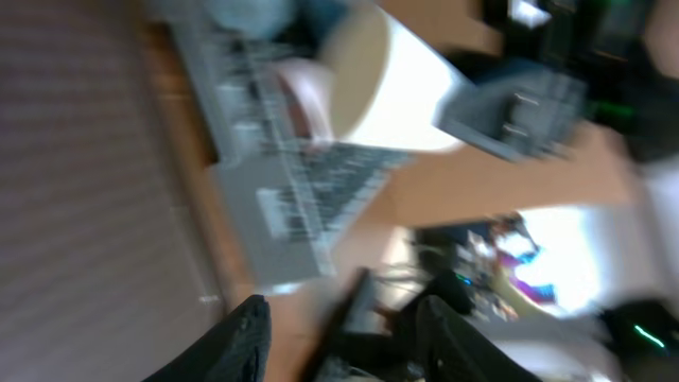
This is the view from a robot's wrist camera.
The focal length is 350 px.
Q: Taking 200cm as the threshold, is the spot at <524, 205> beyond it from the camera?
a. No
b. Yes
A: a
